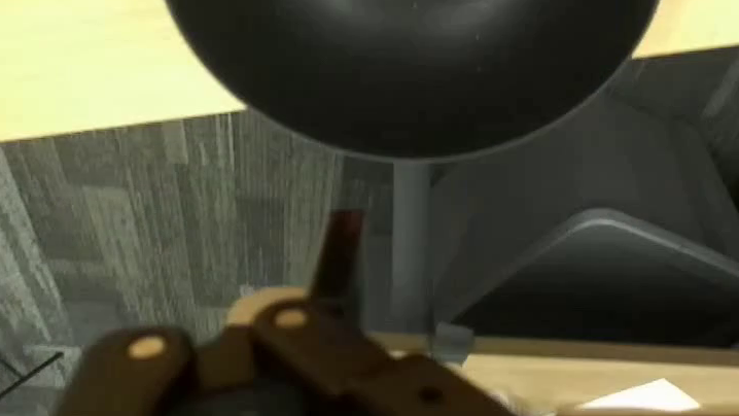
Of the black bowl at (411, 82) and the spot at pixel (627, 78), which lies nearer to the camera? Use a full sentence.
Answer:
Measured from the camera, the closer of the black bowl at (411, 82) and the spot at pixel (627, 78) is the black bowl at (411, 82).
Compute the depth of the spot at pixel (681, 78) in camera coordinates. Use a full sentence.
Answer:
The estimated depth of the spot at pixel (681, 78) from the camera is 5.0 feet.
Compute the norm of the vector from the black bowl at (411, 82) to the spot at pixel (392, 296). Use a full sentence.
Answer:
Measured in 3D, the distance from the black bowl at (411, 82) to the spot at pixel (392, 296) is 2.7 feet.
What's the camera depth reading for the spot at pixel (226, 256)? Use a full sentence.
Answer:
From the viewpoint of this photo, the spot at pixel (226, 256) is 6.8 feet away.
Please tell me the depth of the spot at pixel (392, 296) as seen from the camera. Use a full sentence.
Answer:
The distance from the camera to the spot at pixel (392, 296) is 3.7 feet.
